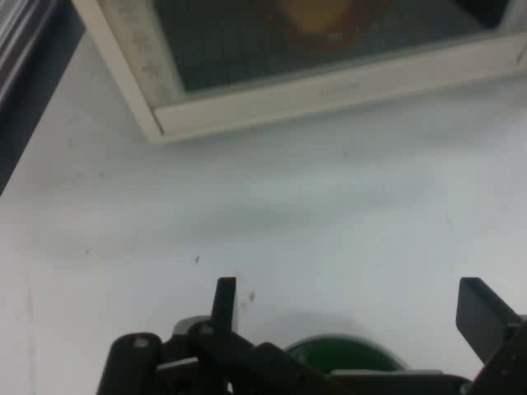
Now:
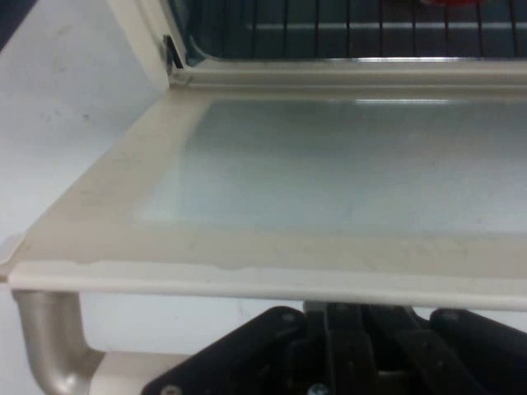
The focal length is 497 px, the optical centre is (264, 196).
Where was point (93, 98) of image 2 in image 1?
[108, 163]
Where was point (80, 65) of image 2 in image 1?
[95, 144]
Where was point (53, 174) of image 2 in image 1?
[91, 216]
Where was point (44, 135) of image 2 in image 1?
[79, 193]
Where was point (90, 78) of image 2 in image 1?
[103, 151]
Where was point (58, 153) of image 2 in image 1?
[91, 202]
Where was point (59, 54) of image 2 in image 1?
[78, 140]
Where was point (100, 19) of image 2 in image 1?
[103, 112]
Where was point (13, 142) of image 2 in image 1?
[57, 202]
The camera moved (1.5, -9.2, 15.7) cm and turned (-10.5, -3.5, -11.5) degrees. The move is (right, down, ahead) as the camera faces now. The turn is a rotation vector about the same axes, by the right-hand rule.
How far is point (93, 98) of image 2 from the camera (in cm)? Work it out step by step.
Match in image 1: (108, 163)
Lens distortion: small
Without the rotation = (108, 163) rotated by (10.5, 3.5, 11.5) degrees = (155, 43)
Parallax in x = 155 − 93 = 62 px
Pixels from centre = 155 − 264 = -109 px
Depth = (focal length × move right − pixels from centre × move ahead) ÷ parallax = (497 × 1.5 − (-109) × 15.7) ÷ 62 = (745.5 − (-1711.3)) ÷ 62 = 2456.8 ÷ 62 = 39.6 cm
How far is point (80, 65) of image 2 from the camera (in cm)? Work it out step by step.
Match in image 1: (95, 144)
Lens distortion: small
Without the rotation = (95, 144) rotated by (10.5, 3.5, 11.5) degrees = (145, 20)
Parallax in x = 145 − 80 = 65 px
Pixels from centre = 145 − 264 = -119 px
Depth = (focal length × move right − pixels from centre × move ahead) ÷ parallax = (497 × 1.5 − (-119) × 15.7) ÷ 65 = (745.5 − (-1868.3)) ÷ 65 = 2613.8 ÷ 65 = 40.2 cm
